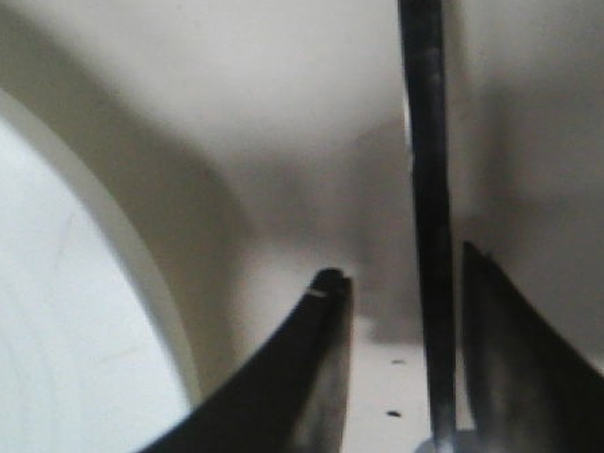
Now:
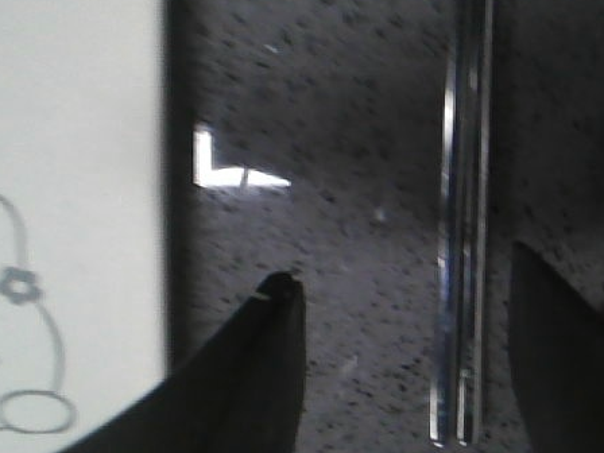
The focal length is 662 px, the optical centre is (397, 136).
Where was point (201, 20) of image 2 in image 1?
out of view
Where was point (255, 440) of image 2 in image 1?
on the gripper
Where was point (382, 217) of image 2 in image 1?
out of view
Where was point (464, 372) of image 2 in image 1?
out of view
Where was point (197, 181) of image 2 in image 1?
out of view
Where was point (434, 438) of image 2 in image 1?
out of view
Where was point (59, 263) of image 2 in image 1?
out of view
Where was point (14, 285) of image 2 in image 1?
out of view
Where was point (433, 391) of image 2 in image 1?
out of view
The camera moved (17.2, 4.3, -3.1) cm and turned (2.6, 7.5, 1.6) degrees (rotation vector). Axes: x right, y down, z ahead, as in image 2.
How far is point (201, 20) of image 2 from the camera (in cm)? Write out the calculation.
Same point in image 1: out of view, so can't triangulate
Estimated depth ≈ 16.5 cm
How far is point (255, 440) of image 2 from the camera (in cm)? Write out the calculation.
Same point in image 1: it moves with the camera, so can't triangulate
Estimated depth ≈ 8.2 cm
